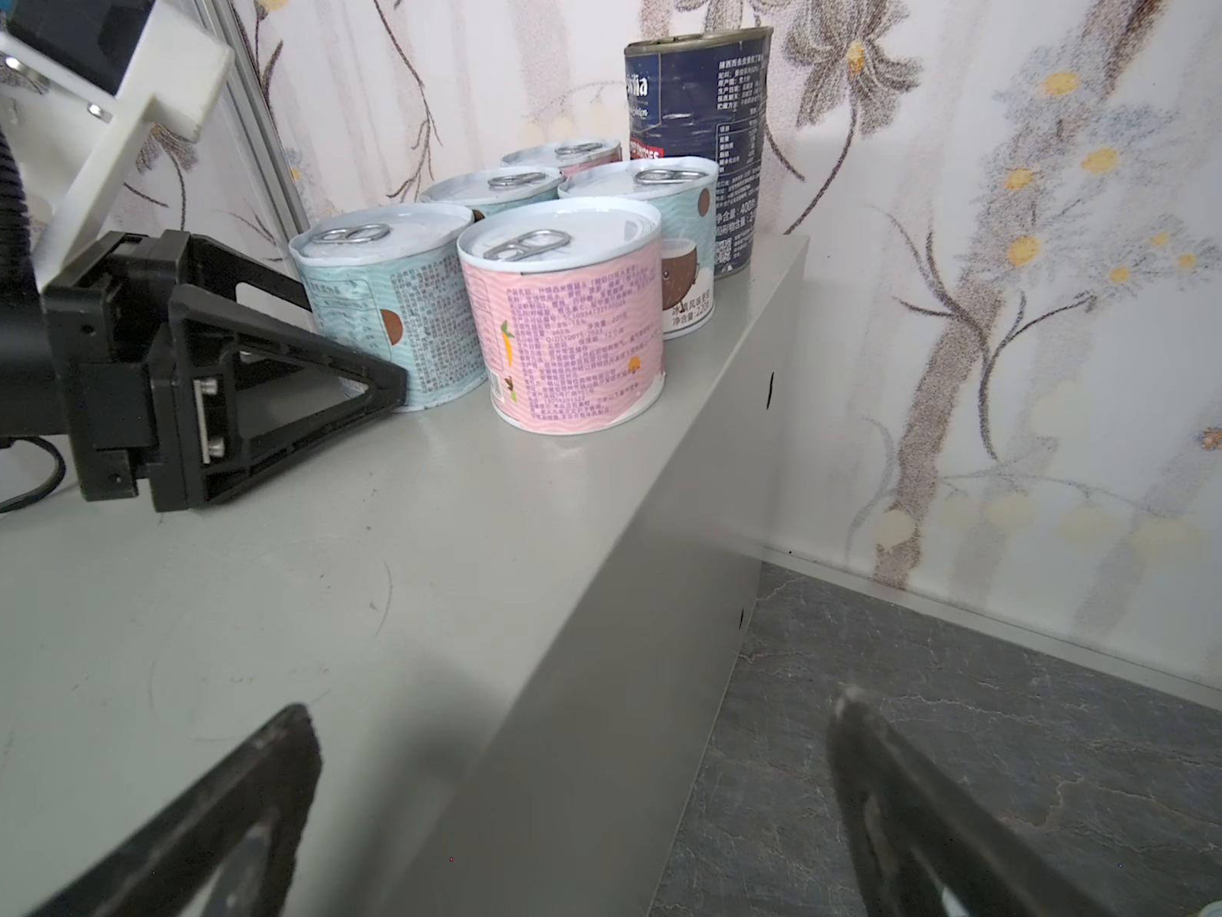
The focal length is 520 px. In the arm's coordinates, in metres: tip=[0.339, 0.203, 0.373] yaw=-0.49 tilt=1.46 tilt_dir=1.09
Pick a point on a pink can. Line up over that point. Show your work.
Pink can: at (560, 318)
Spot straight below the gripper: (575, 785)
Offset right in the image ≈ 0.002 m
Offset up in the image ≈ 0.112 m
Image right, in the arm's axes = (cos(yaw), sin(yaw)) = (cos(-0.49), sin(-0.49)) = (0.882, -0.471)
Image up, in the arm's axes = (-sin(yaw), cos(yaw)) = (0.471, 0.882)
Move = offset right × image right + offset up × image up = 0.002 × (0.882, -0.471) + 0.112 × (0.471, 0.882) = (0.055, 0.098) m
Goal = tip + move = (0.339, 0.203) + (0.055, 0.098) = (0.394, 0.301) m
Distance to move = √(0.055² + 0.098²) = 0.112 m
Lined up before moving (within 0.02 m)? 0.112 ≥ 0.02, so no
